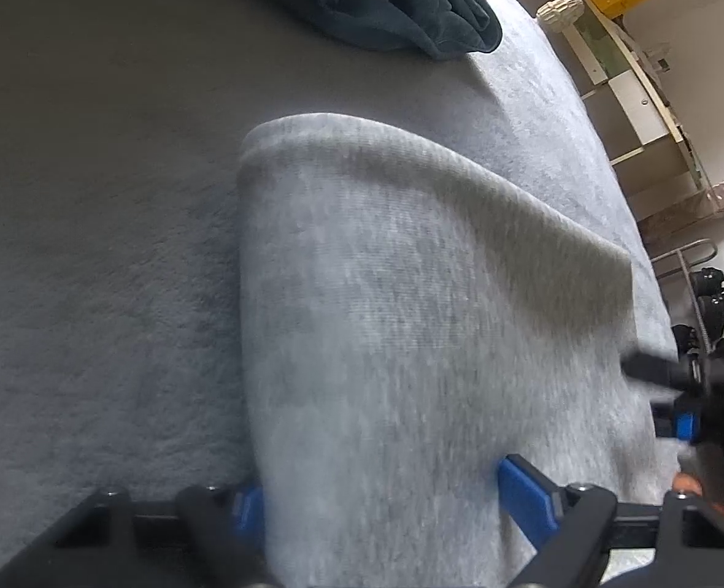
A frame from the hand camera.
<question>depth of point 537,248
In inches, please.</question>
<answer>Approximately 7.5 in.</answer>
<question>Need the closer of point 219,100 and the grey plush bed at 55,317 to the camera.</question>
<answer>The grey plush bed at 55,317, I think.</answer>
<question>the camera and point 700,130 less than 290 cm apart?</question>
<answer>Yes</answer>
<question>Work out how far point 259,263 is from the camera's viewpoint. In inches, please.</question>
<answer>Depth: 5.2 in.</answer>
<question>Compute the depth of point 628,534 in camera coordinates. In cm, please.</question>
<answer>Maybe 7.6 cm.</answer>
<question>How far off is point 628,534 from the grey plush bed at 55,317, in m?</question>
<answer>Close to 0.153 m.</answer>
